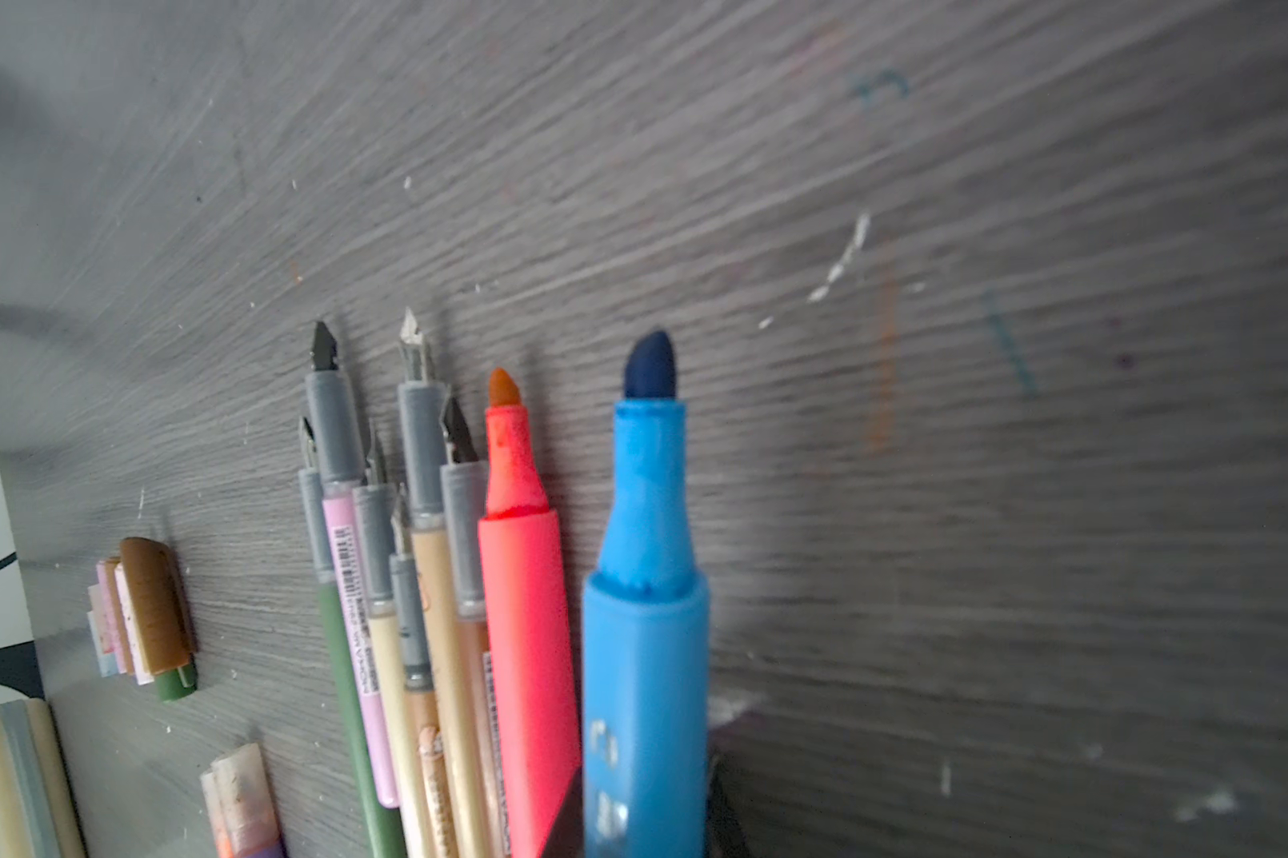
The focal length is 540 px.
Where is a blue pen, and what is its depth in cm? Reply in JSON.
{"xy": [647, 588], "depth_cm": 6.1}
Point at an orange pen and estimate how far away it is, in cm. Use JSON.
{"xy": [519, 528], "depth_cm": 9.9}
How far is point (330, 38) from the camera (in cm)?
13.1
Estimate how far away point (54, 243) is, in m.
0.30
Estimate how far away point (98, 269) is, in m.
0.26
